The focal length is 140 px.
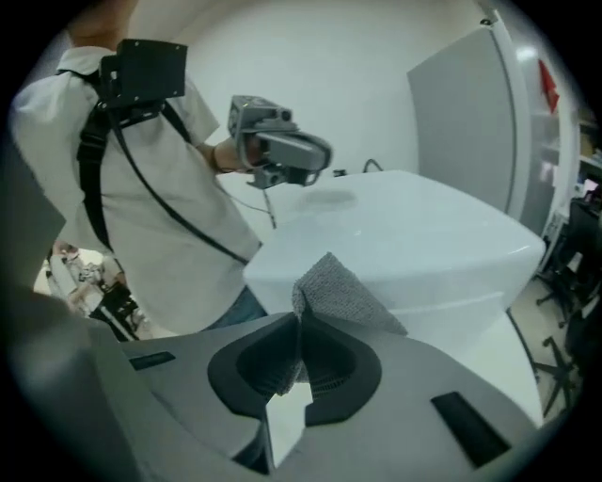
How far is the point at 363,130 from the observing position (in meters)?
0.742

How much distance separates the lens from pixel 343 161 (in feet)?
2.908

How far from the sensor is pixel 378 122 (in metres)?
0.687

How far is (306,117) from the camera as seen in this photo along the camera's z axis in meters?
0.784

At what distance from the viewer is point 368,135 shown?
0.750 meters

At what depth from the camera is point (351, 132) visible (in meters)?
0.771

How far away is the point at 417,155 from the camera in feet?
2.327
